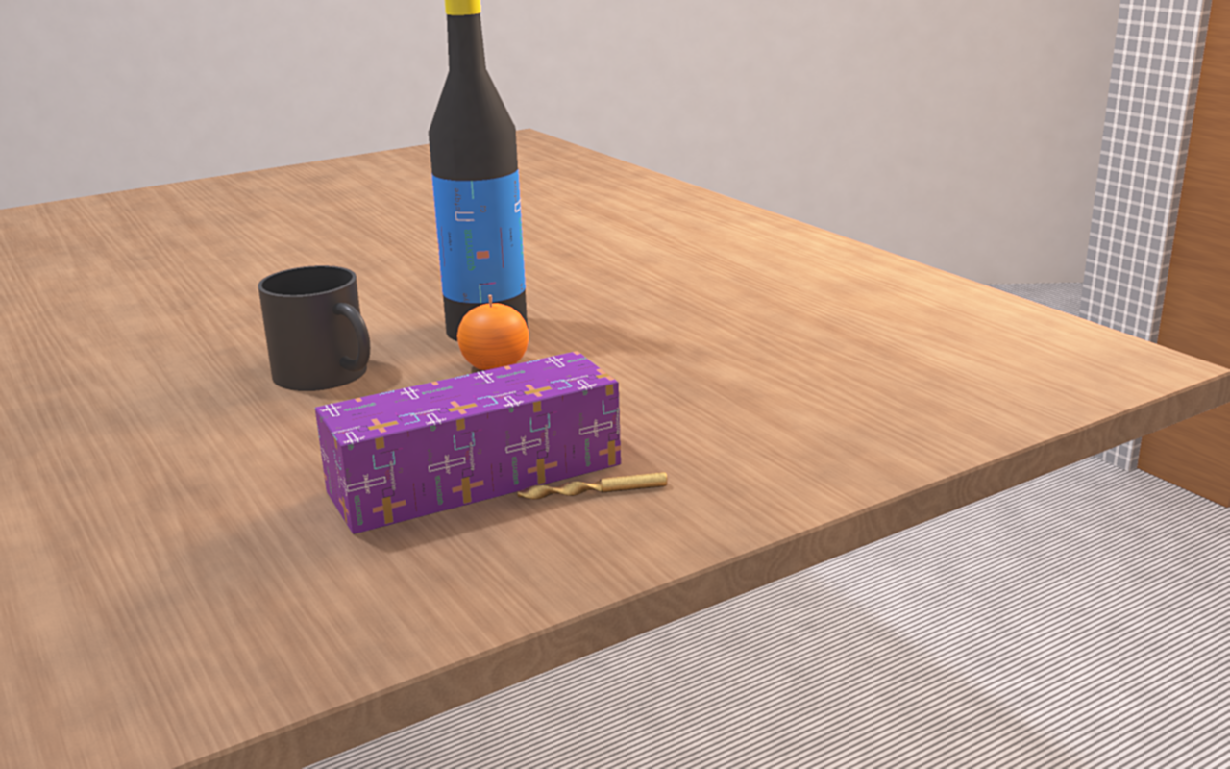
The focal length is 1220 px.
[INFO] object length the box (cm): 20.6
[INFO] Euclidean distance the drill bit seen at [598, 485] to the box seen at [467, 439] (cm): 9.6
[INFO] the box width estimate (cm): 8.8
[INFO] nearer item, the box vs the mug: box
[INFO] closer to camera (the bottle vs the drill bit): drill bit
